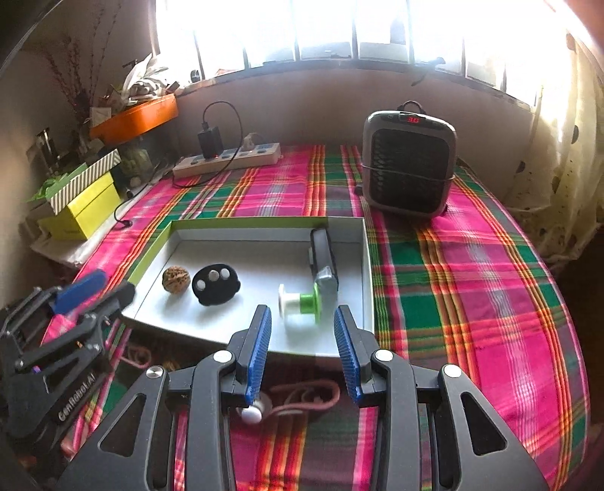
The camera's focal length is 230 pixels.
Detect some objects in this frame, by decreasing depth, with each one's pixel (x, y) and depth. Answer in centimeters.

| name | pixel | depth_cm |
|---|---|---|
| black power adapter | [210, 143] | 44.4 |
| white power strip | [265, 154] | 43.6 |
| orange tray | [127, 125] | 38.5 |
| white shallow box | [265, 253] | 25.7 |
| black portable heater | [409, 158] | 22.9 |
| black oval object | [219, 291] | 20.6 |
| green and white spool | [289, 303] | 17.7 |
| pink cable | [139, 357] | 15.9 |
| pink cable | [304, 389] | 14.0 |

